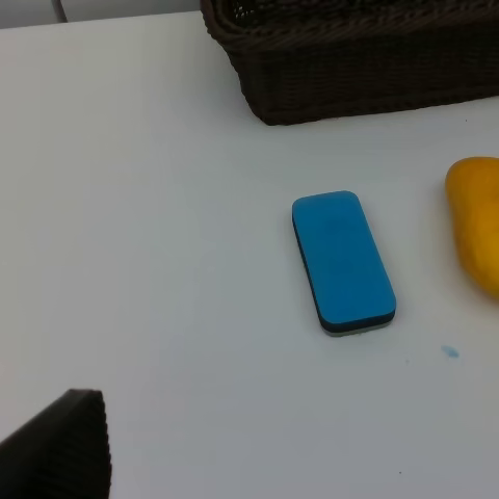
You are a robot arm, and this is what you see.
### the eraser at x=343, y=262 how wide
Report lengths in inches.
~2.0 in

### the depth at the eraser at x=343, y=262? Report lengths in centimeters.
~41.7 cm

